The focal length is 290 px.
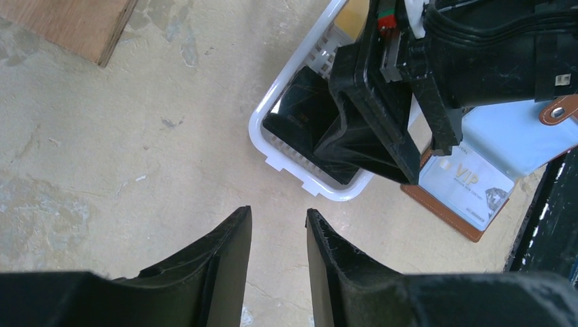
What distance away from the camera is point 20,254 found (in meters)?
0.247

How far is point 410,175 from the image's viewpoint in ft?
0.567

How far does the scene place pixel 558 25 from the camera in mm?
107

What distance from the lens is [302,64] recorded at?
9.19 inches

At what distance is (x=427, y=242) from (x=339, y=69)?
0.797 feet

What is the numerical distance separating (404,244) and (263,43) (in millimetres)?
234

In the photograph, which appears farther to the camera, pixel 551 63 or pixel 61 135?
pixel 61 135

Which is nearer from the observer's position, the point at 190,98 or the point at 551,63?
the point at 551,63

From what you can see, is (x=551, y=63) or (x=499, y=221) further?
(x=499, y=221)

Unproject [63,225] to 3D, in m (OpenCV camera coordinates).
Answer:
(-0.197, 0.051, 0.249)

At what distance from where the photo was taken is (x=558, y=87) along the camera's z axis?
0.381 feet

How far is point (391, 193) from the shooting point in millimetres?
285

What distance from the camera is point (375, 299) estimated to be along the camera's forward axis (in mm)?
41

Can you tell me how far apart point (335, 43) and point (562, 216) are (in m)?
0.303

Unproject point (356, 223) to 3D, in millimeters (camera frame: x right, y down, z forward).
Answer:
(60, 55, 283)

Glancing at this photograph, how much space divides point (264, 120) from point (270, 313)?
186 millimetres

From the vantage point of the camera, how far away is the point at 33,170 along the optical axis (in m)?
0.241
